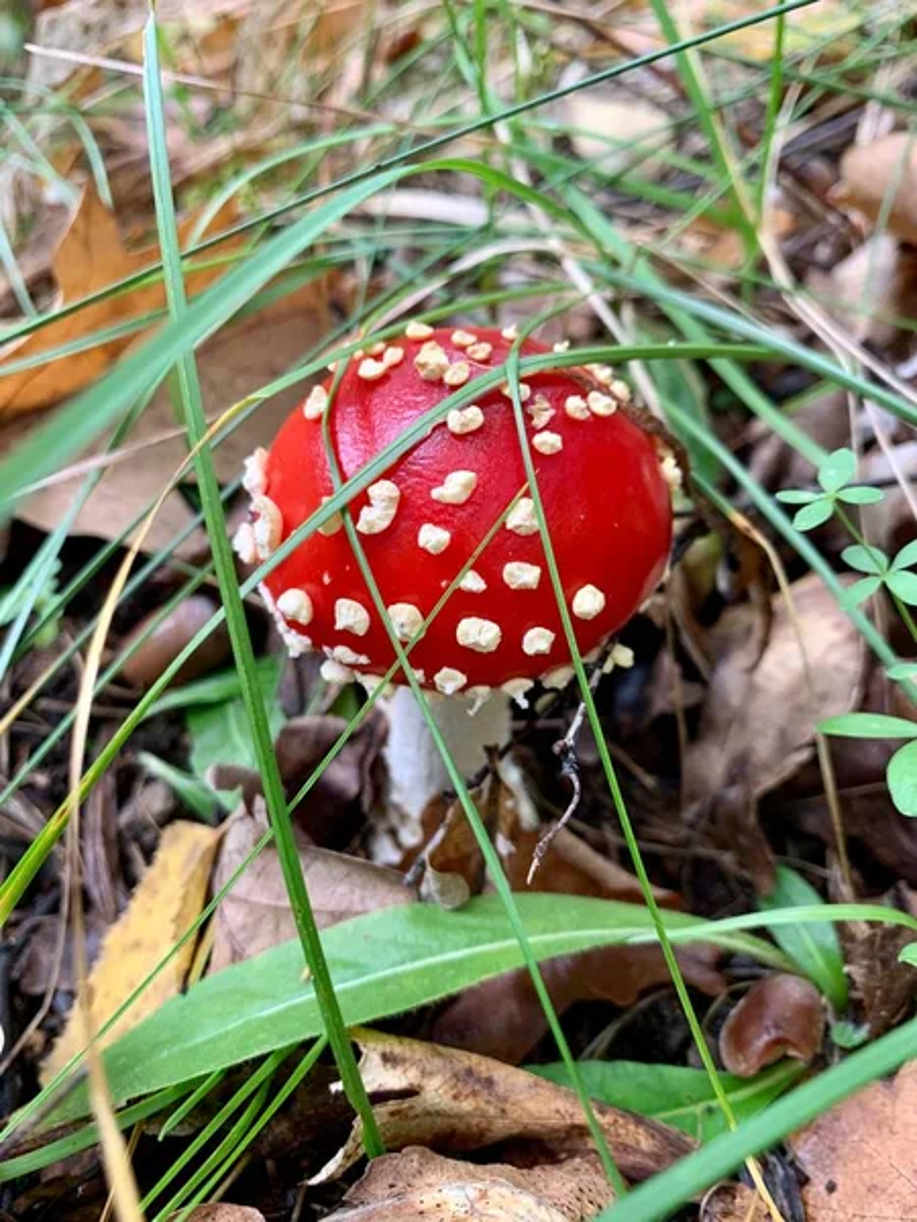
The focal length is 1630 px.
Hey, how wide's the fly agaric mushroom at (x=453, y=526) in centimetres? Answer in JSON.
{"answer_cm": 5.9}
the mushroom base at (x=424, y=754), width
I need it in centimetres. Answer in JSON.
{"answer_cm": 2.0}
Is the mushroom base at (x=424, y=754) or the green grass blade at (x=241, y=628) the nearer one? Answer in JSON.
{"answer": "green grass blade"}
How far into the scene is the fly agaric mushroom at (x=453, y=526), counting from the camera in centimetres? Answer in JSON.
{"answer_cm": 24.1}
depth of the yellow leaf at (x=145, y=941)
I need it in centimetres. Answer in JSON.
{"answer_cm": 27.5}
